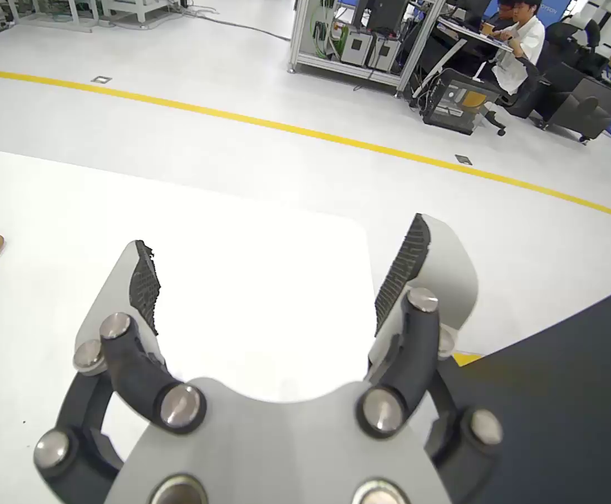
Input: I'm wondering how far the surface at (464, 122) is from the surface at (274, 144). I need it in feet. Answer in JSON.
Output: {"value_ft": 6.1}
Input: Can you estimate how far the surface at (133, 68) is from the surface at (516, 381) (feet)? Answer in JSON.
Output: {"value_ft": 10.0}
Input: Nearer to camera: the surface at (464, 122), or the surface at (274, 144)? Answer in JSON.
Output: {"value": "surface at (274, 144)"}
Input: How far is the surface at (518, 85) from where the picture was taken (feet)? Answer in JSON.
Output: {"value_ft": 7.3}
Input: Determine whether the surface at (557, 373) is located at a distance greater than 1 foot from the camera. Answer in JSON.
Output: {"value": true}
